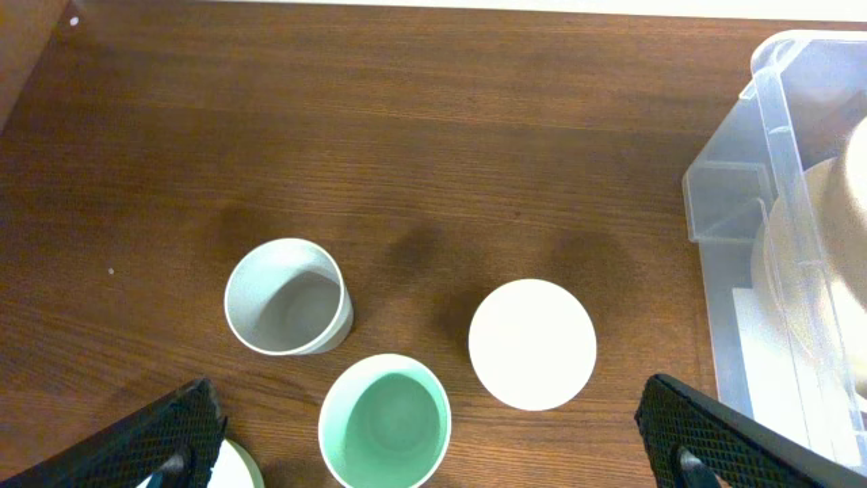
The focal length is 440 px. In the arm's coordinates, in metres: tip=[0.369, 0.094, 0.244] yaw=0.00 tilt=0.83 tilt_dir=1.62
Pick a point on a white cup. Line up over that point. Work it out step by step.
White cup: at (287, 304)
Spot straight below the gripper: (448, 412)
Offset right in the image ≈ -0.133 m
Offset up in the image ≈ 0.083 m
Image right, in the arm's axes = (cos(yaw), sin(yaw)) = (cos(0.00), sin(0.00)) = (1.000, 0.000)
Image up, in the arm's axes = (-sin(yaw), cos(yaw)) = (0.000, 1.000)
Move = offset right * image right + offset up * image up = -0.133 * (1.000, 0.000) + 0.083 * (0.000, 1.000) = (-0.133, 0.083) m
Goal = tip + move = (0.369, 0.094) + (-0.133, 0.083) = (0.236, 0.177) m
Length of the move = sqrt((-0.133)^2 + 0.083^2) = 0.157 m
Lined up already (within 0.02 m)? 0.157 >= 0.02, so no
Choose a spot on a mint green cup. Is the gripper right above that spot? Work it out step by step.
Mint green cup: at (386, 412)
Spot straight below the gripper: (448, 412)
Offset right in the image ≈ -0.048 m
Offset up in the image ≈ 0.000 m
Image right, in the arm's axes = (cos(yaw), sin(yaw)) = (cos(0.00), sin(0.00)) = (1.000, 0.000)
Image up, in the arm's axes = (-sin(yaw), cos(yaw)) = (0.000, 1.000)
Move = offset right * image right + offset up * image up = -0.048 * (1.000, 0.000) + 0.000 * (0.000, 1.000) = (-0.048, 0.000) m
Goal = tip + move = (0.369, 0.094) + (-0.048, 0.000) = (0.321, 0.094) m
Length of the move = sqrt((-0.048)^2 + 0.000^2) = 0.048 m
Lined up (within 0.02 m)? 0.048 >= 0.02, so no
